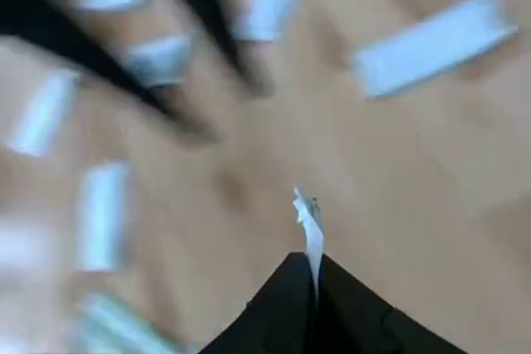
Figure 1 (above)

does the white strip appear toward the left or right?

right

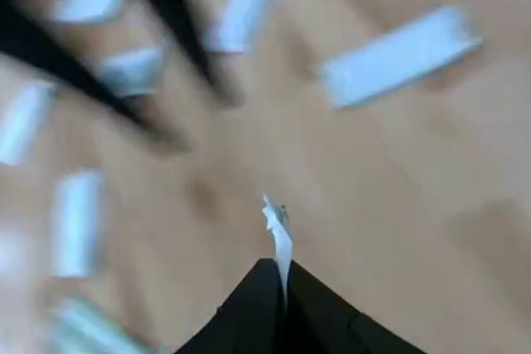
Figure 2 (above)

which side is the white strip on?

right

